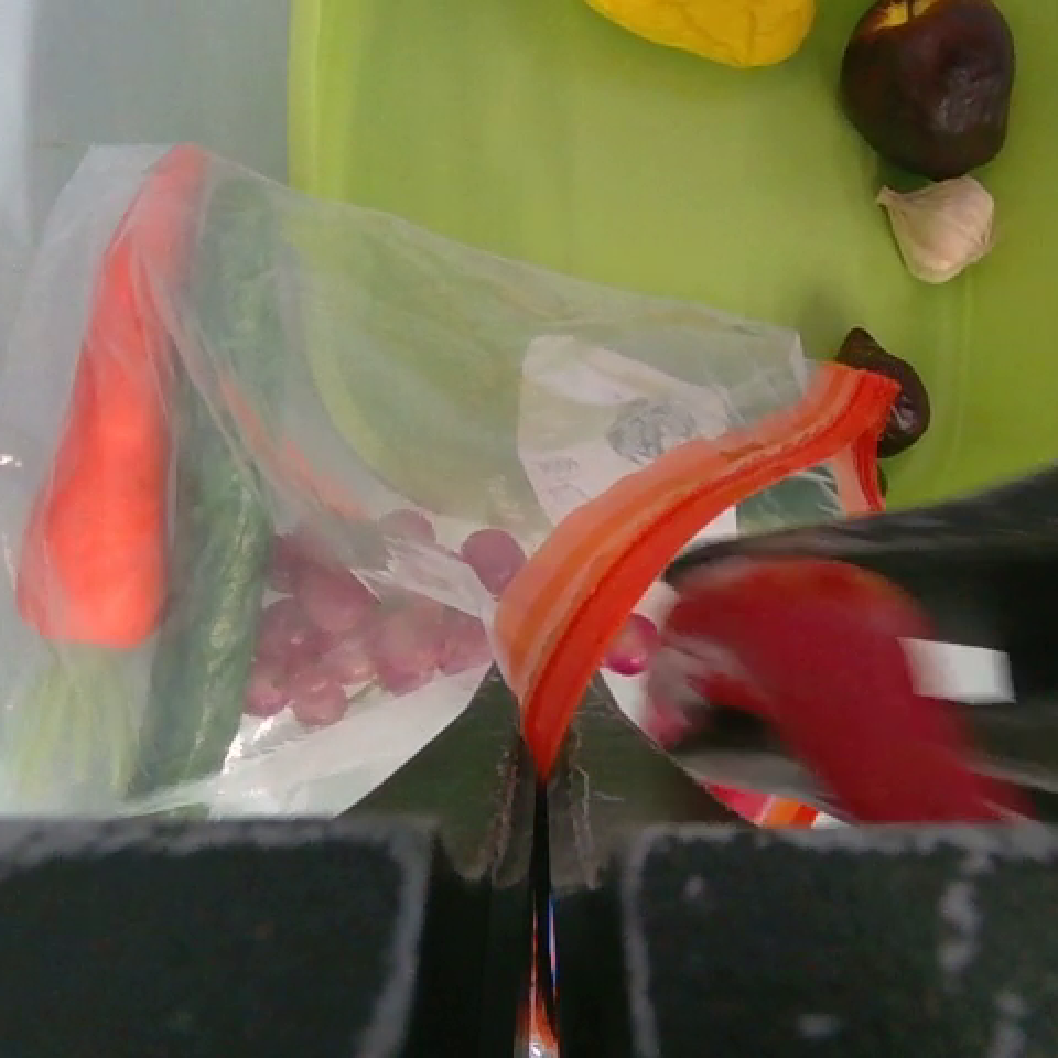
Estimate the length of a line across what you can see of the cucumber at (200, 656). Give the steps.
Physical size ≈ 11.5 cm
Edges: (184, 781), (227, 449)
Size in pixels = √((227 − 184)² + (781 − 449)²) = 335 px
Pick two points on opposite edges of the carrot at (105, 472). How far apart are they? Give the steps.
Physical size ≈ 15.0 cm
Edges: (84, 641), (140, 193)
Size in pixels = √((140 − 84)² + (641 − 193)²) = 451 px
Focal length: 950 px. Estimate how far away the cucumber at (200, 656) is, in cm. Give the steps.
Distance from the camera = focal length × physical size ÷ size in pixels = 950 × 11.5 ÷ 335 = 32.6 cm
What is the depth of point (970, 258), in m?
0.45
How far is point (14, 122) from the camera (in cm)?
31.5
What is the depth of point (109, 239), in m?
0.32
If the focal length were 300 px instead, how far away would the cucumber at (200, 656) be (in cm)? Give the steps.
Distance from the camera = focal length × physical size ÷ size in pixels = 300 × 11.5 ÷ 335 = 10.3 cm
